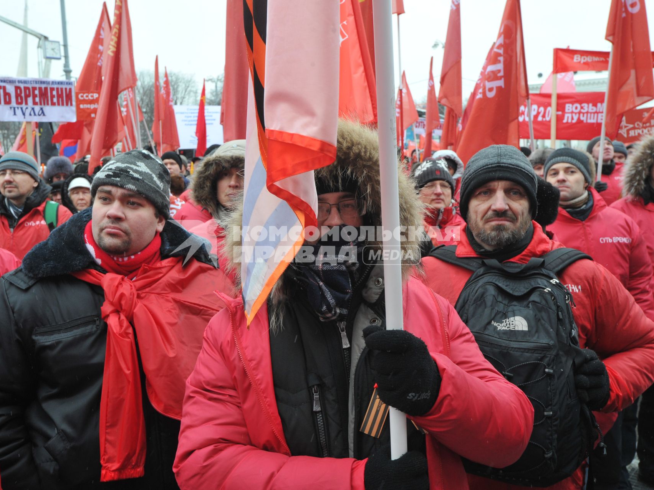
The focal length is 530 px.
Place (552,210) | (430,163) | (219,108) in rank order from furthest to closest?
1. (219,108)
2. (430,163)
3. (552,210)

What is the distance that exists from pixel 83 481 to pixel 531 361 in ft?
6.18

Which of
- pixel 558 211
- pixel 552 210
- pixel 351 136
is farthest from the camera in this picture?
pixel 558 211

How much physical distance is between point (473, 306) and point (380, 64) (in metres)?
1.22

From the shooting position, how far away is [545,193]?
285 centimetres

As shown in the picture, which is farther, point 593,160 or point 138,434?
point 593,160

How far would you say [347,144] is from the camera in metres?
1.87

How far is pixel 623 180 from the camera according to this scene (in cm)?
467

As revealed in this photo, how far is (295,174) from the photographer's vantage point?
52.9 inches

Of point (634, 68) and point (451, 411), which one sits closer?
point (451, 411)

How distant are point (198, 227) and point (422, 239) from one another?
2169 mm

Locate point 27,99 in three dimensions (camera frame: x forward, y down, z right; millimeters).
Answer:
(7893, -2220, -4552)

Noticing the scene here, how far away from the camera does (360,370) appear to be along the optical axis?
164cm

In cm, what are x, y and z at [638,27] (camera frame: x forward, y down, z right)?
(570, -231, 331)

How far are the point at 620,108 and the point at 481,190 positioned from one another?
415 cm

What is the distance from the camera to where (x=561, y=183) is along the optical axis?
4.26 meters

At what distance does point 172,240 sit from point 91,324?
626 millimetres

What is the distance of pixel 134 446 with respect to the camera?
2.23 metres

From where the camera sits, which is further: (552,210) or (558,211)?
(558,211)

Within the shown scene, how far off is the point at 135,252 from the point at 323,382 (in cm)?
134

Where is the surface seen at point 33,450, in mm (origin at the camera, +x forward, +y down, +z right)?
(2137, 846, -1208)

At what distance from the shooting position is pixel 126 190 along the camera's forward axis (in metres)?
2.54

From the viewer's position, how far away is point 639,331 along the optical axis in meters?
2.51
